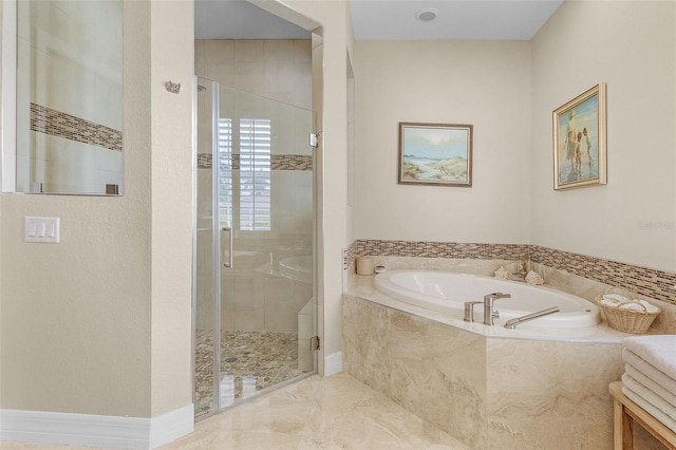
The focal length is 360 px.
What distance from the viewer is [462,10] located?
2742mm

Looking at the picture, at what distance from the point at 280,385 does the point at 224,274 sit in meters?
0.82

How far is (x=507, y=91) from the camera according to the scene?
124 inches

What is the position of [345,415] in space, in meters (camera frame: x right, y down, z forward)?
(0.04, 1.04, 1.94)

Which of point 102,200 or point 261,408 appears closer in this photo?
point 102,200

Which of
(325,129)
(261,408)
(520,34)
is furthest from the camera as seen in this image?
(520,34)

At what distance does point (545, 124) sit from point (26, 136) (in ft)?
11.3

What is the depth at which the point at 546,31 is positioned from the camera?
9.41 ft

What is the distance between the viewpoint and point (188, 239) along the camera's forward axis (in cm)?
180

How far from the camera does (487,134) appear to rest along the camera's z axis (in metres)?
3.19

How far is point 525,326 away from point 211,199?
5.66 ft

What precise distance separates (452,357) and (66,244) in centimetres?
195

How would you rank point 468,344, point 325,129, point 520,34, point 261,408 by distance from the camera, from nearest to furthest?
point 468,344 < point 261,408 < point 325,129 < point 520,34

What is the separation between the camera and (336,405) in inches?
80.6

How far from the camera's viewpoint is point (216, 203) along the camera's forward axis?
1.98 m

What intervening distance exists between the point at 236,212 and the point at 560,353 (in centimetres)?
178

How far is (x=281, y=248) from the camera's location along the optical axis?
7.72 ft

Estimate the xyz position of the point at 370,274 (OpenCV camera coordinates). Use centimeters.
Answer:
(28, 43, 311)

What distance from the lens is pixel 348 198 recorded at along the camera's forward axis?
9.59 feet

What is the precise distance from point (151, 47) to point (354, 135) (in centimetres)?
188

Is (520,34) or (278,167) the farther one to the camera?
(520,34)

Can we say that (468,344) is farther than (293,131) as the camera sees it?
No

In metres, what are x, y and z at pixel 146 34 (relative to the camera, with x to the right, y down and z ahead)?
(-0.89, -0.88, 1.66)
